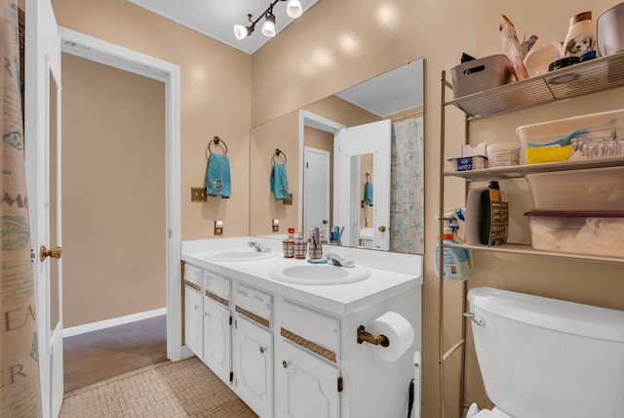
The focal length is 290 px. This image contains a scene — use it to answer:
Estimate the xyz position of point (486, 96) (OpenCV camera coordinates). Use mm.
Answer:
(637, -412, 1068)

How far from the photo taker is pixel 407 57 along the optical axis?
4.96 feet

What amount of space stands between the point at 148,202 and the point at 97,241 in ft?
1.93

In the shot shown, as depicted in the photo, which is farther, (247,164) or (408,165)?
(247,164)

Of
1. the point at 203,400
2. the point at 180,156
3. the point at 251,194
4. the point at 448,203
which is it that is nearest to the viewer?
the point at 448,203

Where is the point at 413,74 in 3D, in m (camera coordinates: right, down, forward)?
(0.51, -0.68, 1.47)

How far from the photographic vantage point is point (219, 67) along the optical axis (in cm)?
246

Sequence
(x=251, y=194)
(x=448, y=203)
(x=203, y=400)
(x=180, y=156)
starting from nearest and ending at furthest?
(x=448, y=203) → (x=203, y=400) → (x=180, y=156) → (x=251, y=194)

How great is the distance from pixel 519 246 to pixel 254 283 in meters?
1.12

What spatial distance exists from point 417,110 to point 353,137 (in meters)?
0.42

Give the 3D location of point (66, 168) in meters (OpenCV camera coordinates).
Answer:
(-2.19, -0.36, 2.60)

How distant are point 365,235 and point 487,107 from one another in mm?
881

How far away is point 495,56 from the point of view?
1.00 meters

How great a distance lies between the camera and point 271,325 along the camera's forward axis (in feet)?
4.46

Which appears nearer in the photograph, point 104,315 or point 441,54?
point 441,54

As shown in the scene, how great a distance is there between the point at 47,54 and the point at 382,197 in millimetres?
1729

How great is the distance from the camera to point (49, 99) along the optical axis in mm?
1393

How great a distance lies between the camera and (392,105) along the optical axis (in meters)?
1.56

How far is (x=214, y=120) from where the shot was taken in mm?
2428

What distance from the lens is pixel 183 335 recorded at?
2.28 m

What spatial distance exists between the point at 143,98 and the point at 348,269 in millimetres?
2875

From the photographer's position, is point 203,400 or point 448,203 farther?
point 203,400

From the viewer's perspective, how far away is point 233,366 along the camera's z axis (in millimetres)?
1652
